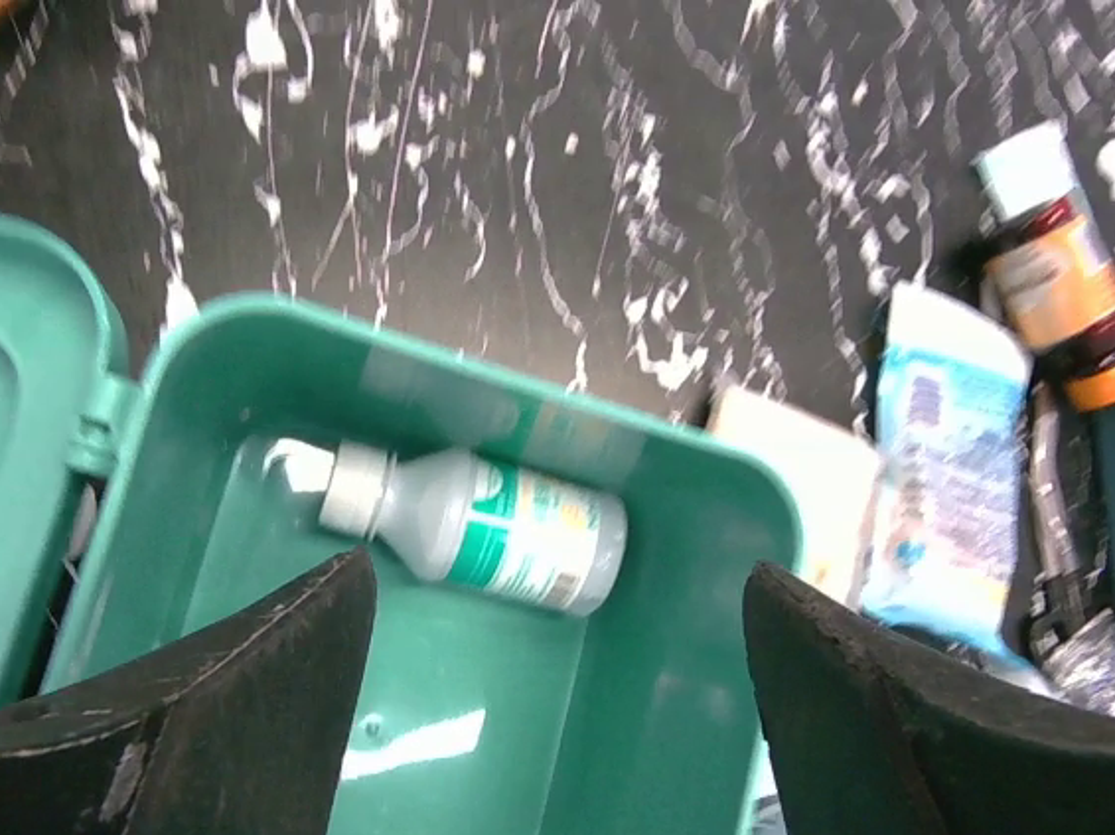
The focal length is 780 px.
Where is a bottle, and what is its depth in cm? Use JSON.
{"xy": [496, 528], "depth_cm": 24.8}
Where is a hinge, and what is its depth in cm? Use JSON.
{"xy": [119, 399], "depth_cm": 16.6}
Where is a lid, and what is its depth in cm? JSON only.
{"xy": [1027, 168], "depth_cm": 39.4}
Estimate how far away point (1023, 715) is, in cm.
7.5
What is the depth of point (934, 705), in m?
0.078
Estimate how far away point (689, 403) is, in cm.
32.6
